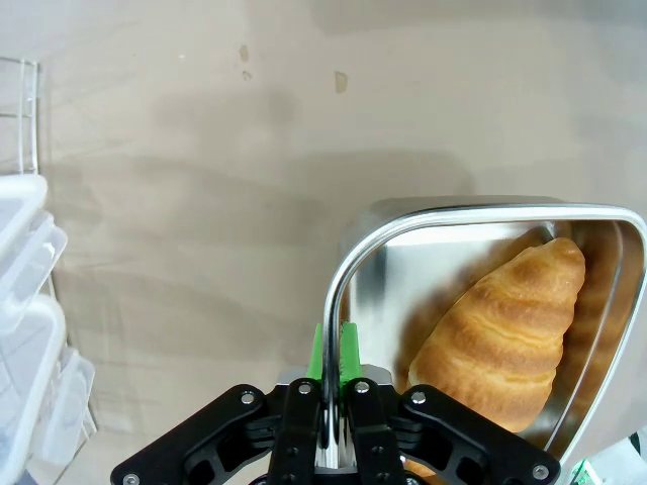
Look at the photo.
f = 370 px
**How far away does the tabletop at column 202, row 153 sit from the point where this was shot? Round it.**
About 0.20 meters.

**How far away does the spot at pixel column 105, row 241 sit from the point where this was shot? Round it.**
About 0.21 meters.

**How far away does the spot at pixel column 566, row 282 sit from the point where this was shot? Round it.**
About 0.15 meters.

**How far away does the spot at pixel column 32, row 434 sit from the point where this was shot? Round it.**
About 0.12 meters.

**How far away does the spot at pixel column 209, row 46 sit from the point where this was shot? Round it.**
About 0.19 meters.

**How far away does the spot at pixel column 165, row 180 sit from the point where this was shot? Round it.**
About 0.21 meters.

